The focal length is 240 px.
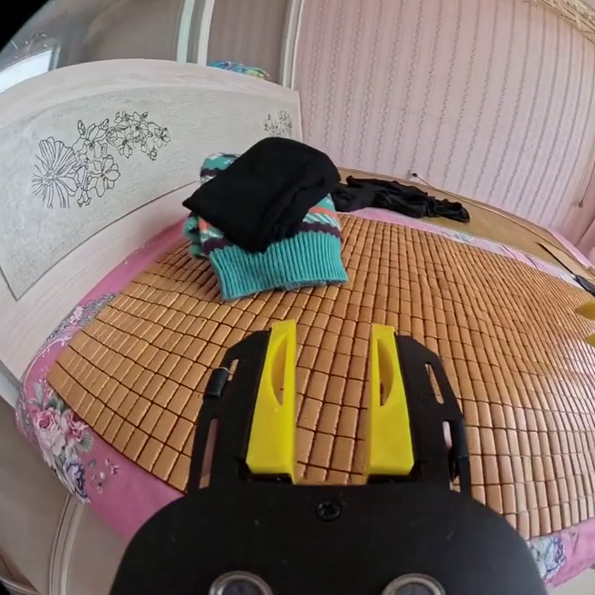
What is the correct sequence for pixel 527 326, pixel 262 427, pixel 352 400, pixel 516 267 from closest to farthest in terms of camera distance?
pixel 262 427, pixel 352 400, pixel 527 326, pixel 516 267

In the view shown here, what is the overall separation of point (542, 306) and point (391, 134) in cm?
147.5

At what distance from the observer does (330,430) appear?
242 mm

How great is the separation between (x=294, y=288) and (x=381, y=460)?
39.6cm

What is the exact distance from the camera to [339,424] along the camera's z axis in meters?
0.25

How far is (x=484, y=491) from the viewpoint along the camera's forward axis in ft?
0.51

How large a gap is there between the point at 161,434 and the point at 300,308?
0.28 metres

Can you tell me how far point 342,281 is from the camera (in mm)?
450

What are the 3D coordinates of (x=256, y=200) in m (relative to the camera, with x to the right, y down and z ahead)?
(-0.073, -0.165, 0.394)

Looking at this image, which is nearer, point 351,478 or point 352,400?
point 351,478

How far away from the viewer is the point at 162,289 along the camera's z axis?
1.480 ft

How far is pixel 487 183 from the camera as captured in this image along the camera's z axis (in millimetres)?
1271

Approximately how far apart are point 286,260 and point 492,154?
1.80 meters

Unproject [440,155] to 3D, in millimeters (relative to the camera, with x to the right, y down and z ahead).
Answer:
(937, -1017, 1317)

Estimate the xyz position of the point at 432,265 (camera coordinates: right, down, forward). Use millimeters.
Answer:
(337, -89, 542)

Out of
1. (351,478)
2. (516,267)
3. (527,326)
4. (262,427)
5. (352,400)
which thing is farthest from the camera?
(516,267)

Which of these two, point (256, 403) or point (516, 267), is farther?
point (516, 267)

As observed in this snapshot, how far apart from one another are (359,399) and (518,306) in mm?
505

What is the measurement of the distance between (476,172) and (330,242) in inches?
64.79

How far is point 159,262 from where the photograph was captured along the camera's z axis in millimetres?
533

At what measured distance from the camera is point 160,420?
24.9 centimetres

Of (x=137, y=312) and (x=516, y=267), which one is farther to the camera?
(x=516, y=267)

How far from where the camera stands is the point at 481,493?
0.507 ft
